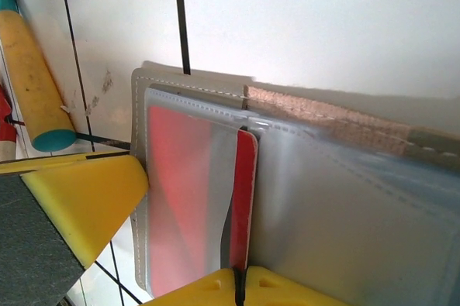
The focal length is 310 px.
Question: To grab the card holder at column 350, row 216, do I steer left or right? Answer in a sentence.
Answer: Relative to the gripper, the card holder at column 350, row 216 is on the right.

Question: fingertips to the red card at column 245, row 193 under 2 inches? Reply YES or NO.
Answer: YES

